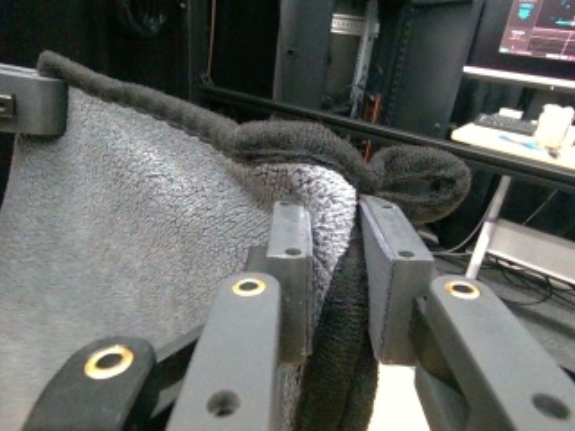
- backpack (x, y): no backpack in this image
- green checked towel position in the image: green checked towel not visible
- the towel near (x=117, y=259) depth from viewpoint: 16.0 centimetres
